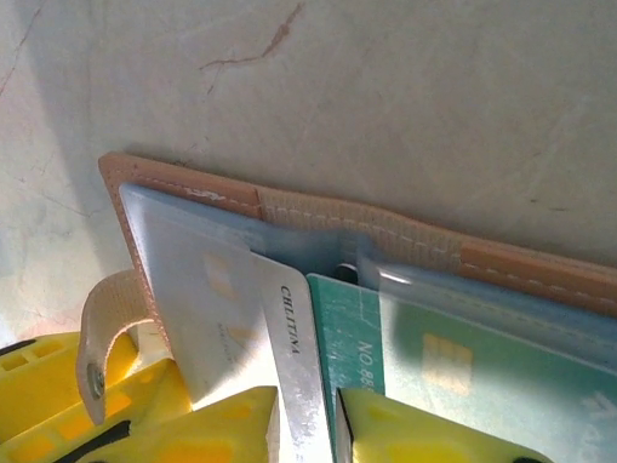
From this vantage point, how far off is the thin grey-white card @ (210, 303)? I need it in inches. 4.6 inches
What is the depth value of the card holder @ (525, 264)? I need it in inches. 2.7 inches
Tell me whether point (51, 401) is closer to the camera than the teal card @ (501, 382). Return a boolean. false
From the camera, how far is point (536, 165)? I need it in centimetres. 6.7 centimetres
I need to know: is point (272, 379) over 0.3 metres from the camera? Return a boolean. false
